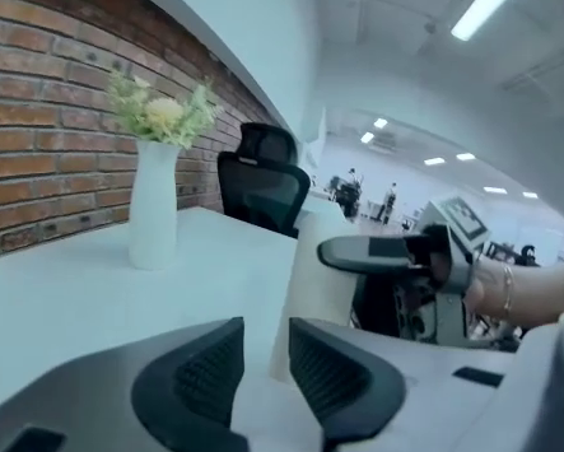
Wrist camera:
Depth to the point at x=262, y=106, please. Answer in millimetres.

1422 mm

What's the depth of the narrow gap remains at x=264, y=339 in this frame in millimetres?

265 mm

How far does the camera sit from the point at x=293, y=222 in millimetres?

871 mm

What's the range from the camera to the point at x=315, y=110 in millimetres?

2488 mm

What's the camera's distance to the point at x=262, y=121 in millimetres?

1512 mm

